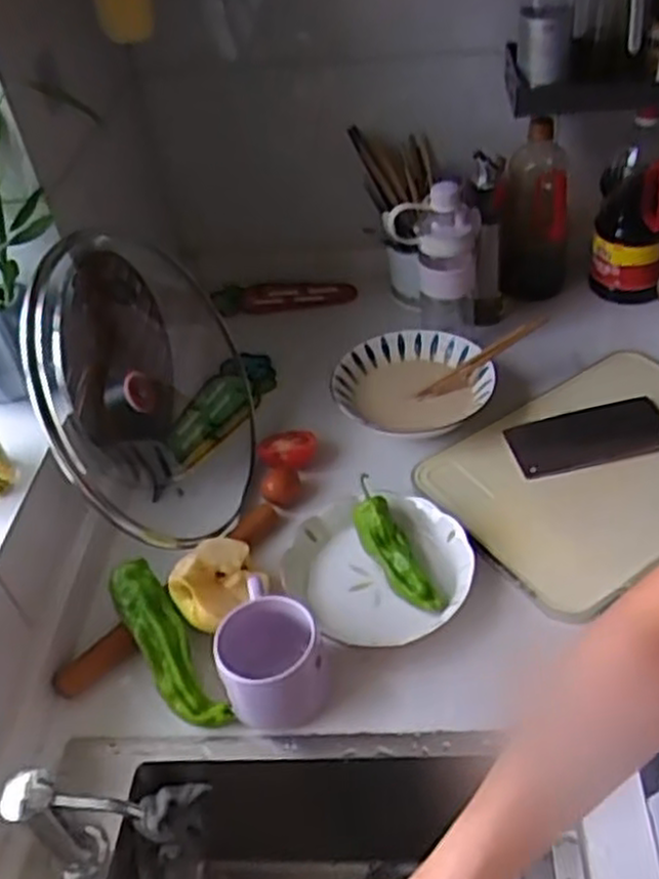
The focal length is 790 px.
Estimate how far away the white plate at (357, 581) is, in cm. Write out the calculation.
Opposite edges: (279, 567), (476, 567)
True span ≈ 20.5 cm
Span in pixels = 476 − 279 = 197 px
Depth = focal length × true span ÷ span in pixels = 790 × 20.5 ÷ 197 = 82.2 cm
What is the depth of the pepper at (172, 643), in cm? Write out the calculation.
Opposite edges: (122, 562), (211, 728)
True span ≈ 17.8 cm
Span in pixels = √((211 − 122)² + (728 − 562)²) = 188 px
Depth = focal length × true span ÷ span in pixels = 790 × 17.8 ÷ 188 = 74.8 cm
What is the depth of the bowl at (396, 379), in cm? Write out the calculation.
Opposite edges: (330, 382), (497, 382)
True span ≈ 21.5 cm
Span in pixels = 497 − 330 = 167 px
Depth = focal length × true span ÷ span in pixels = 790 × 21.5 ÷ 167 = 101.7 cm
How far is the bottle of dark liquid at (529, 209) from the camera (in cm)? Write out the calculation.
Opposite edges: (538, 117), (531, 301)
True span ≈ 26.2 cm
Span in pixels = √((538 − 531)² + (301 − 117)²) = 184 px
Depth = focal length × true span ÷ span in pixels = 790 × 26.2 ÷ 184 = 112.5 cm
